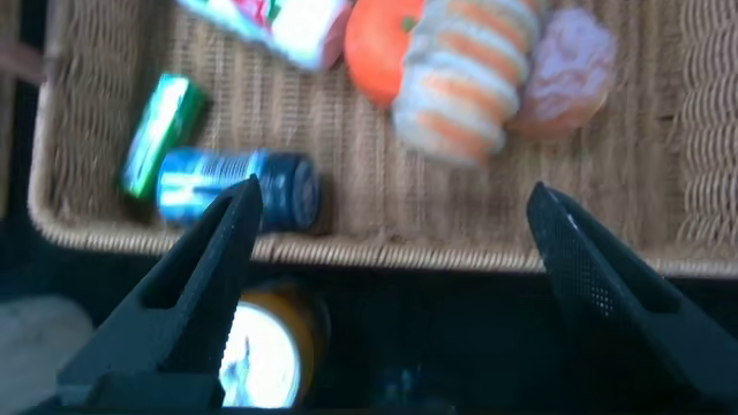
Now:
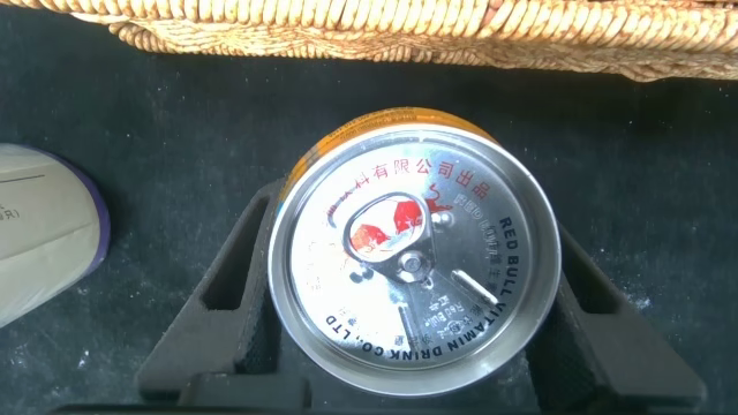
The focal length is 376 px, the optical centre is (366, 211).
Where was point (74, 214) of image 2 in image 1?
[83, 340]
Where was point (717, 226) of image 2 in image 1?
[488, 351]
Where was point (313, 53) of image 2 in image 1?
hidden
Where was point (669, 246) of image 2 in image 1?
[459, 365]
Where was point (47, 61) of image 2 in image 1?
[90, 252]
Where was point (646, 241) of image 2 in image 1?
[443, 361]
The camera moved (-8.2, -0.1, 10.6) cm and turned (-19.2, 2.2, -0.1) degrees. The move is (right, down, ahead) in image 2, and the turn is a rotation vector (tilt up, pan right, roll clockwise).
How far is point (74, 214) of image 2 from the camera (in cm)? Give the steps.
Match in image 1: (83, 340)
Lens distortion: small
Without the rotation = (83, 340) rotated by (19.2, -2.2, 0.1) degrees = (76, 211)
Disparity in y = 211 - 214 = -3 px, too small to triangulate
Depth by eye ~ 13.8 cm
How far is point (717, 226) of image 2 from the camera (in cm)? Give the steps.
Match in image 1: (488, 351)
Lens distortion: small
Without the rotation = (488, 351) rotated by (19.2, -2.2, 0.1) degrees = (465, 218)
Disparity in x = 465 - 717 = -252 px
Pixels from centre = 465 - 366 = 99 px
Depth = (focal length * move right - pixels from centre * move ahead) / disparity = (376 * (-8.2) - 99 * 10.6) / (-252) = (-3083.2 - 1049.4) / (-252) = -4132.6 / (-252) = 16.4 cm
